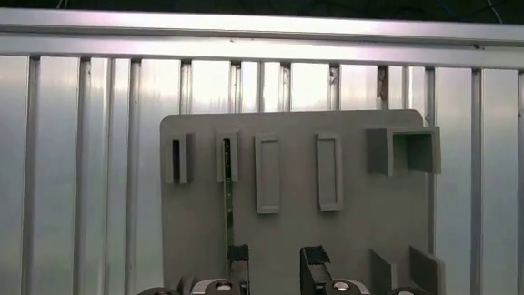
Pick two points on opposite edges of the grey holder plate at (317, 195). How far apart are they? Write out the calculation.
True size: about 20.9 cm
Edge pixels: (163, 227), (429, 221)
Apparent size = sqrt((429 - 163)^2 + (227 - 221)^2) = 266 px
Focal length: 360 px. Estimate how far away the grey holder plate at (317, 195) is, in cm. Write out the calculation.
Depth = focal length * true size / apparent size = 360 * 20.9 / 266 = 28.3 cm
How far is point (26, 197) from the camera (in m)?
0.280
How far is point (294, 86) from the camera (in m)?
0.290
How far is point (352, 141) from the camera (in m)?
0.283
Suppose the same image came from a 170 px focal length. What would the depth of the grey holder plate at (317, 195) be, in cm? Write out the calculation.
Depth = focal length * true size / apparent size = 170 * 20.9 / 266 = 13.4 cm
